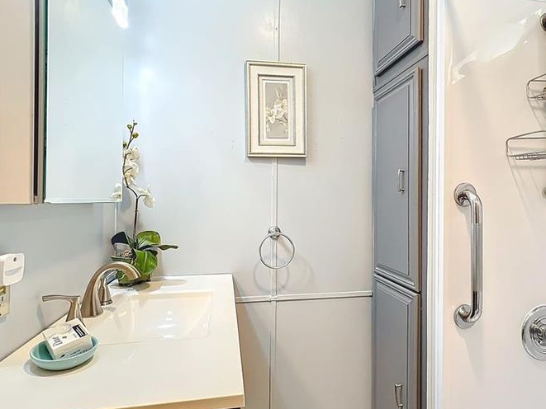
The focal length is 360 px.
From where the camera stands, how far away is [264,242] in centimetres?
174

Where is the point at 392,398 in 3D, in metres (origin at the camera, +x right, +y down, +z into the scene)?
(0.52, 0.84, 1.50)

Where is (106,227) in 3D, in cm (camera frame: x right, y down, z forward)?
(-71, 10, 158)

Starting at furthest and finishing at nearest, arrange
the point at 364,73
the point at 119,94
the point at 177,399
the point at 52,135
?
the point at 364,73 → the point at 119,94 → the point at 52,135 → the point at 177,399

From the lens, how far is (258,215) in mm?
1731

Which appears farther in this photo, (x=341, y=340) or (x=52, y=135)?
(x=341, y=340)

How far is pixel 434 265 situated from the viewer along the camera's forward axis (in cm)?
121

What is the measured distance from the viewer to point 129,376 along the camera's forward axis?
76 centimetres

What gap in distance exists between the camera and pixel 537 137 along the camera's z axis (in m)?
1.22

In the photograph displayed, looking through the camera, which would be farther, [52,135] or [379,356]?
[379,356]

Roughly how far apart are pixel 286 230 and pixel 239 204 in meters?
0.26

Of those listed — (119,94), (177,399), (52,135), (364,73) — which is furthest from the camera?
(364,73)

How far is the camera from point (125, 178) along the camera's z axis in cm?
159

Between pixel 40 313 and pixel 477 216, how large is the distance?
1331 mm

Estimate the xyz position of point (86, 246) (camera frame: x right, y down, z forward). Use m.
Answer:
(-0.68, 0.15, 1.35)

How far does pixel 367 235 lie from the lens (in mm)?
1795

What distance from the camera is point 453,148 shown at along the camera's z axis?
3.85ft

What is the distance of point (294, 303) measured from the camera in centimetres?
175

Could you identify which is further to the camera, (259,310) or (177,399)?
(259,310)

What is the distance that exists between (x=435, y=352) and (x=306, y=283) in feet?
2.27

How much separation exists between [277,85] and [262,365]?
4.43 ft

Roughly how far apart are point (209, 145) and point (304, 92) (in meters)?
0.52

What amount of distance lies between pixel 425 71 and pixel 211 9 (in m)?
1.04
